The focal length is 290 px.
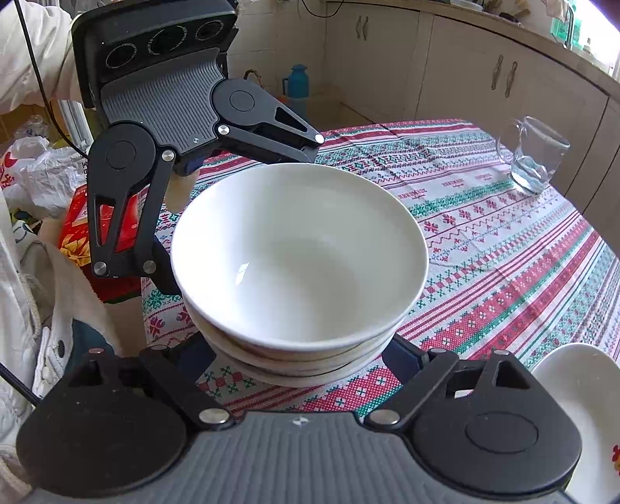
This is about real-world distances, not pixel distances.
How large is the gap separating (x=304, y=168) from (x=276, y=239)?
0.04 m

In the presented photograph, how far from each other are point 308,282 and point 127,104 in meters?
0.15

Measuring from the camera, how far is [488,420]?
4.7cm

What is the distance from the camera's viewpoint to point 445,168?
0.33 m

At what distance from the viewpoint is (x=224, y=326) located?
0.269ft

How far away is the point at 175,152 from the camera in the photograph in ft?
0.48

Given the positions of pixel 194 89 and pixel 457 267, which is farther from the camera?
pixel 457 267

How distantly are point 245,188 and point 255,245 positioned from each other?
3.0cm

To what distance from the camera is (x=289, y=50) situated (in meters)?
1.39

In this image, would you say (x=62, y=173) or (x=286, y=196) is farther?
(x=62, y=173)

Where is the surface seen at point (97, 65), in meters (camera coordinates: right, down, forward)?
(-0.102, -0.102, 0.092)

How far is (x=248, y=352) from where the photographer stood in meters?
0.09

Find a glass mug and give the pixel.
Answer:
[537, 155]

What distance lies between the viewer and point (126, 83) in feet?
0.39

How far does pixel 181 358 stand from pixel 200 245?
49 millimetres

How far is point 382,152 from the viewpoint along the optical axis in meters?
0.35

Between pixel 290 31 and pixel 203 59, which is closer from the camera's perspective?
pixel 203 59

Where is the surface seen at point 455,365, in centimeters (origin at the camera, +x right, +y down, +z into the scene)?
(4.9, 3.1, 7.8)

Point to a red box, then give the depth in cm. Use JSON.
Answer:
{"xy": [78, 217], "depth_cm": 48.6}
